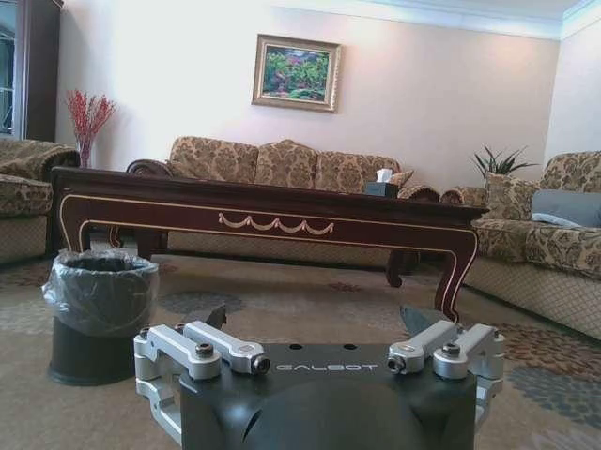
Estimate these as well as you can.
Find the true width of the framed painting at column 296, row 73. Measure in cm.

Roughly 80.1 centimetres.

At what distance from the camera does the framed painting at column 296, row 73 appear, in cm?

348.4 centimetres.

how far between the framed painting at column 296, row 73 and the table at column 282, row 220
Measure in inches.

approx 98.0 inches

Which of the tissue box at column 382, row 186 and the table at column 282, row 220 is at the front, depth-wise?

It's the table.

